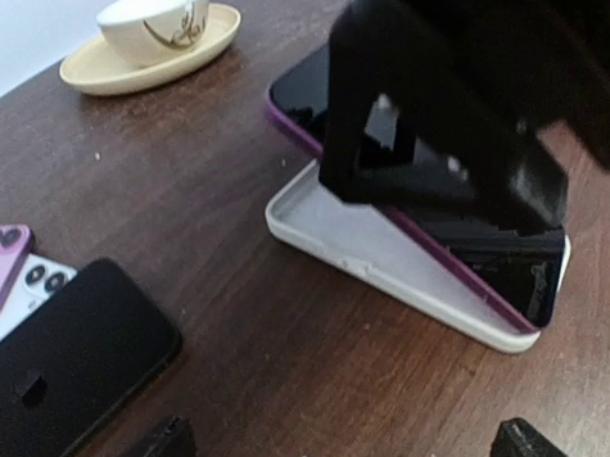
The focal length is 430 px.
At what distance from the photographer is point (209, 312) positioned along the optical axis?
0.20 metres

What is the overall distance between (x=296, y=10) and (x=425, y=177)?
453 mm

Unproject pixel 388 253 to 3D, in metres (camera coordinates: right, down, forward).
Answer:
(0.041, 0.012, 0.208)

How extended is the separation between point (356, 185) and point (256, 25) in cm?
40.1

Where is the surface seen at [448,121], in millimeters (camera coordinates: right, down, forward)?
(28, -21, 81)

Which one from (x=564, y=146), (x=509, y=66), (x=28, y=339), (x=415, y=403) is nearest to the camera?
(x=509, y=66)

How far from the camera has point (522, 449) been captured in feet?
0.24

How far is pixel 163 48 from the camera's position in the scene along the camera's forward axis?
1.193ft

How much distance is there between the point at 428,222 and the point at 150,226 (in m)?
0.16

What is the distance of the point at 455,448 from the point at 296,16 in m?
0.48

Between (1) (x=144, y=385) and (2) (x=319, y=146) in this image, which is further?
(1) (x=144, y=385)

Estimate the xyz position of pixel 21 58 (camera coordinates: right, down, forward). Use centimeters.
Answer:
(-38.5, -22.3, 46.7)

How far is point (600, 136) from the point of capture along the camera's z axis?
0.225ft

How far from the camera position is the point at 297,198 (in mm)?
244

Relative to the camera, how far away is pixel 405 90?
80mm

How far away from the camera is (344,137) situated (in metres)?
0.12

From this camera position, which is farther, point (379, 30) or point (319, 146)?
point (319, 146)

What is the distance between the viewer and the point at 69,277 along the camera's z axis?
21.2cm

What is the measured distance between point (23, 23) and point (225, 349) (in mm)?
536

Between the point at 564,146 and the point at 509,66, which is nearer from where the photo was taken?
the point at 509,66

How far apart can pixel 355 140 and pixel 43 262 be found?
0.20m

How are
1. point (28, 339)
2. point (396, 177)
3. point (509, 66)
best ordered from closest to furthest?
point (509, 66)
point (396, 177)
point (28, 339)

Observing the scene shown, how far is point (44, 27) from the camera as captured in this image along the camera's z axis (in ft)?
1.56
